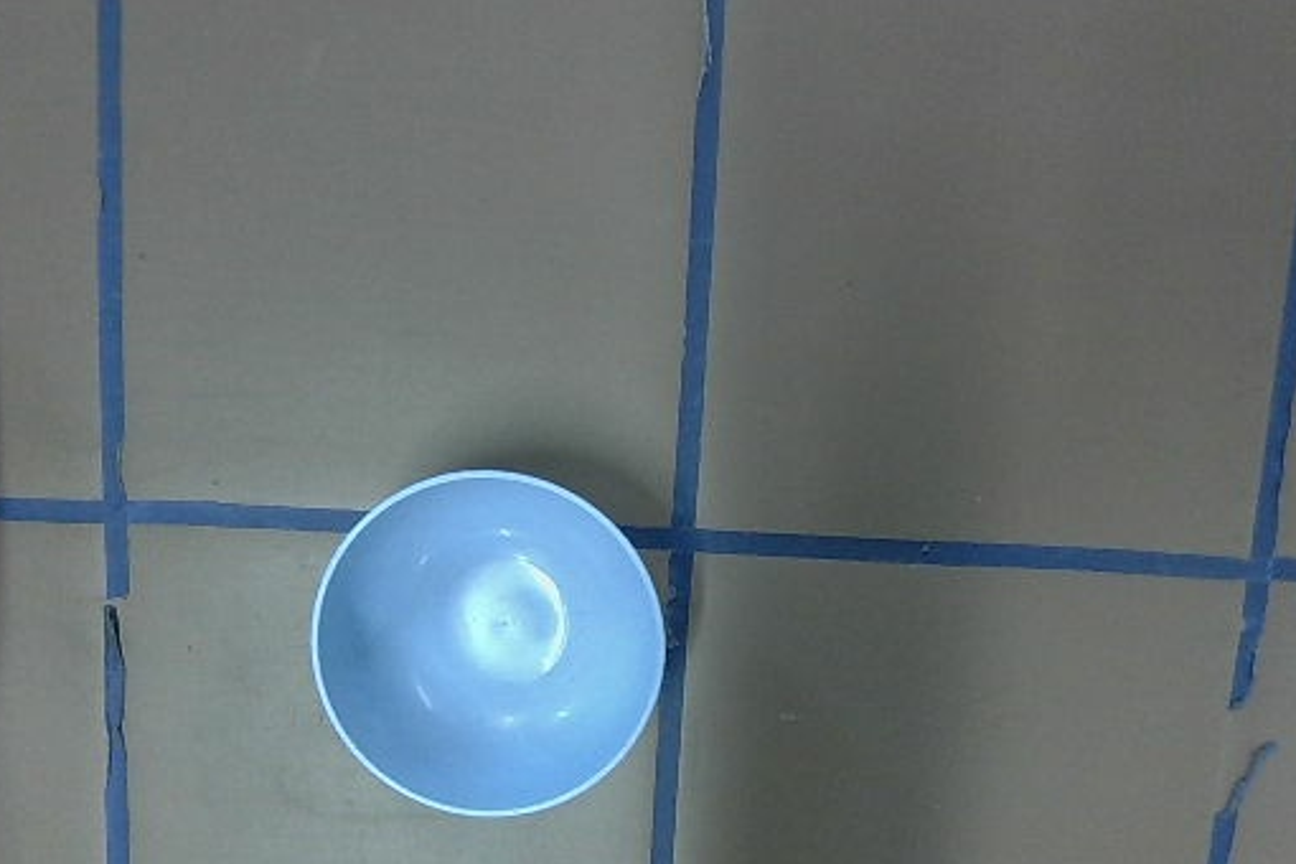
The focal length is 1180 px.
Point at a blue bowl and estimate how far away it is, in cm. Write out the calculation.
Position in the image: (489, 636)
Edges: (364, 520), (611, 768)
Span in the image = sqrt((611 - 364)^2 + (768 - 520)^2) = 350 px
Actual span: about 13.3 cm
Distance from the camera = focal length * actual span / span in the image = 1180 * 13.3 / 350 = 44.8 cm
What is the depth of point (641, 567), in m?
0.439
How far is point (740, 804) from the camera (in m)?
0.515
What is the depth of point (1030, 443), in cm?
48.6
